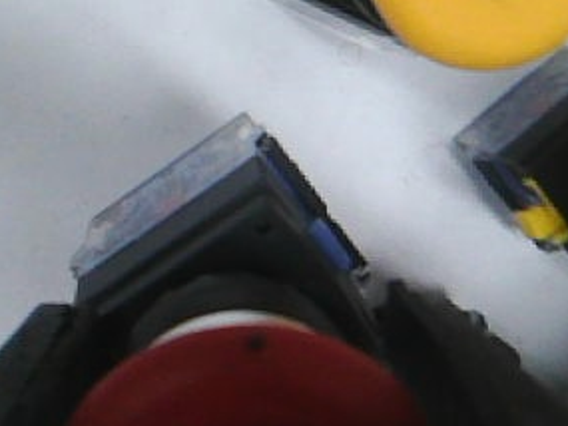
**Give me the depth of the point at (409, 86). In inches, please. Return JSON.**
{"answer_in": 8.6}

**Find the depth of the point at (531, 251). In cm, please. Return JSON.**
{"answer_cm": 23.4}

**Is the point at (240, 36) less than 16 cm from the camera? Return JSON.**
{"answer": false}

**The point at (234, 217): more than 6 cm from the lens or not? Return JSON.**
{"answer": true}

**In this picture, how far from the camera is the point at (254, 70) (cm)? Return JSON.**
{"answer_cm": 21.0}

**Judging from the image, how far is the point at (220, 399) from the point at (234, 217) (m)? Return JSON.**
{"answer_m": 0.042}

